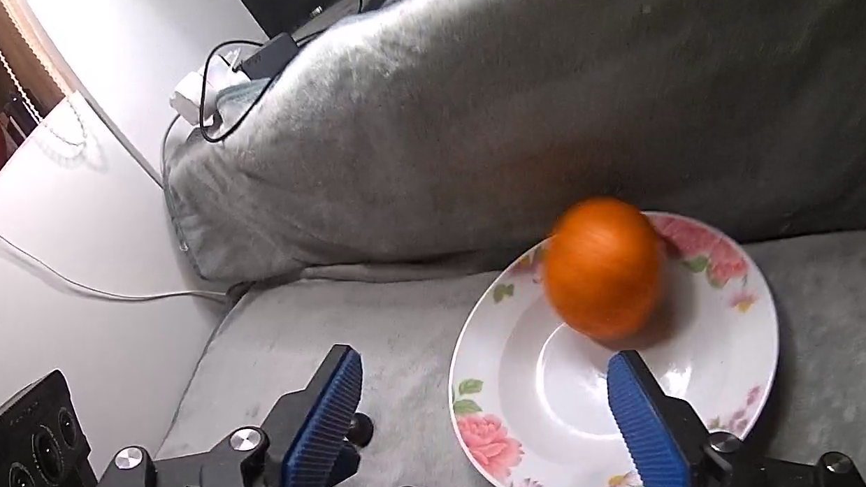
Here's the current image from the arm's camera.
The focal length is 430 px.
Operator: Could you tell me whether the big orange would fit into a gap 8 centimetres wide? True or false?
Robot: true
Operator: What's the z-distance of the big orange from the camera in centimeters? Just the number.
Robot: 19.6
